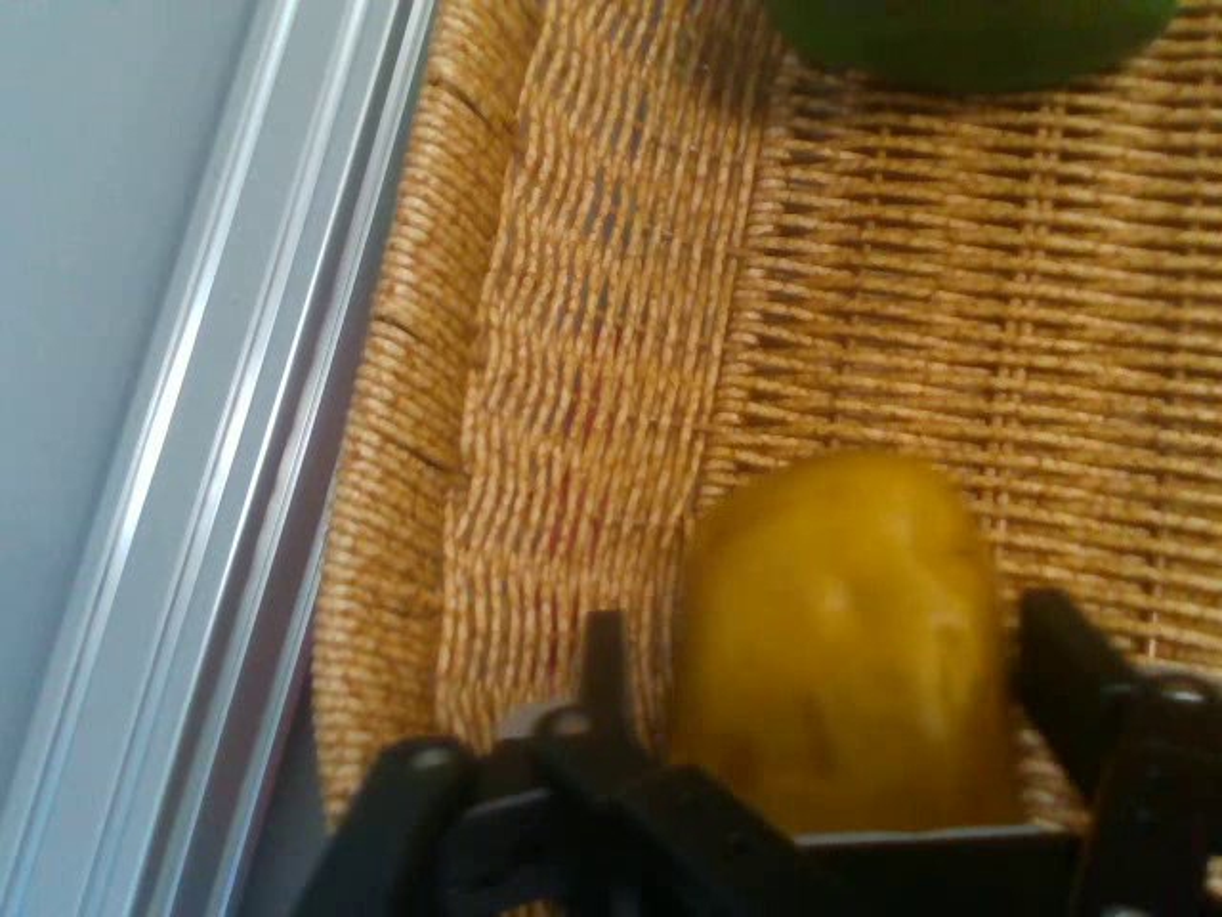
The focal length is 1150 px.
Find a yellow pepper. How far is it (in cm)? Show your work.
Location: (841, 642)
Edge pixels: (673, 658), (1006, 630)
Span in the image = √((1006 - 673)² + (658 - 630)²) = 334 px
True span ≈ 5.7 cm
Depth = focal length × true span / span in the image = 1150 × 5.7 / 334 = 19.6 cm
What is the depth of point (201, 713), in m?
0.286
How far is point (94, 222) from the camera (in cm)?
33.2
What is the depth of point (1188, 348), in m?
0.222
